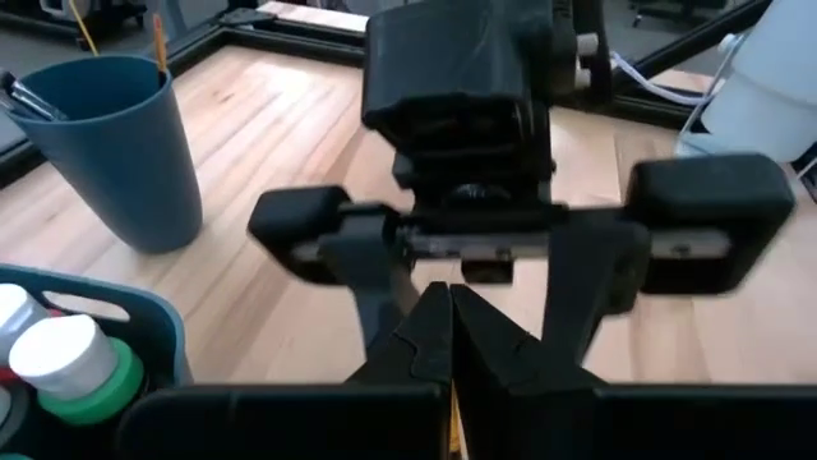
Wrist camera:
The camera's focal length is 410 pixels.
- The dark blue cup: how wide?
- 8.2cm
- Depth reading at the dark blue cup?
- 23.9cm
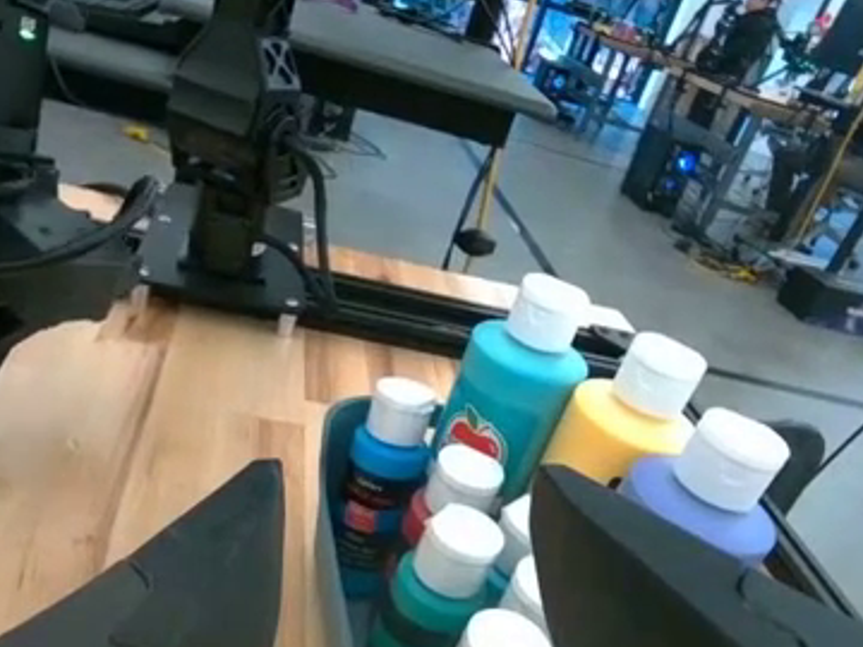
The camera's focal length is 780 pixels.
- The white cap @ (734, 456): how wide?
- 2.6cm
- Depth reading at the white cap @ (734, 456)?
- 23.5cm
